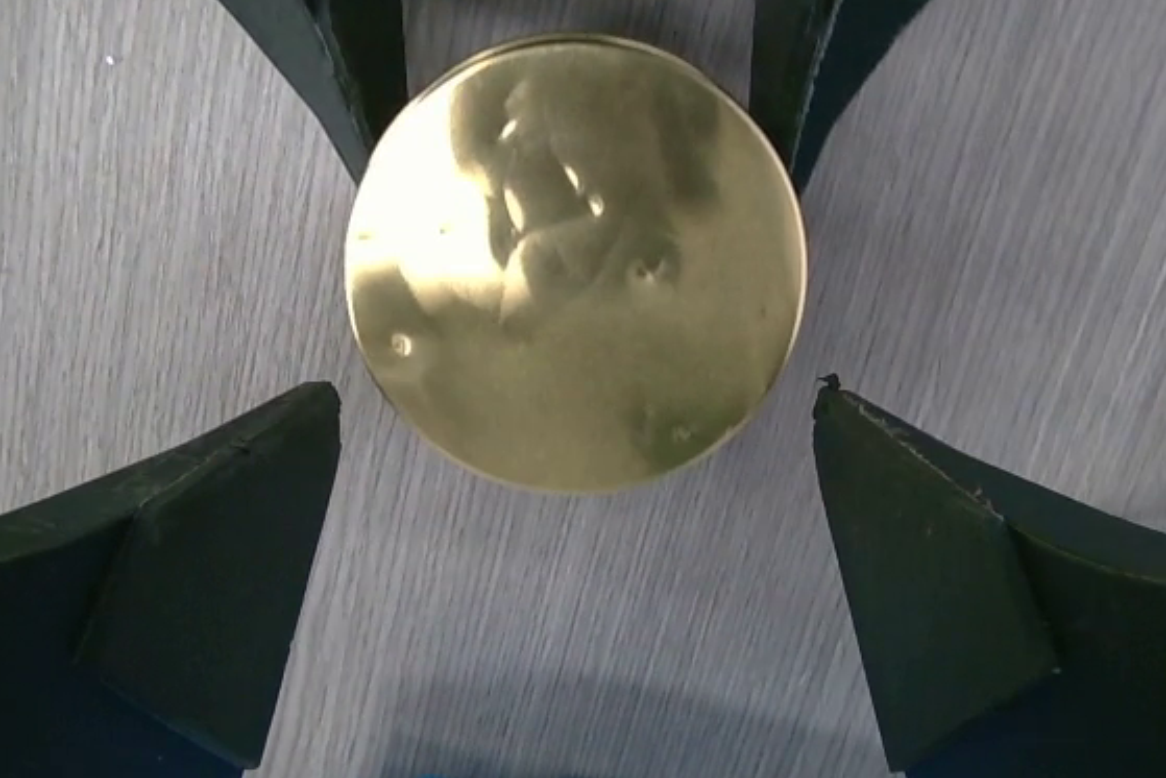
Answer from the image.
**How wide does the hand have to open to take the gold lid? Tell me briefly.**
It's about 7.9 cm across.

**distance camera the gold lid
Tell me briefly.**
The camera is 13.9 cm from the gold lid.

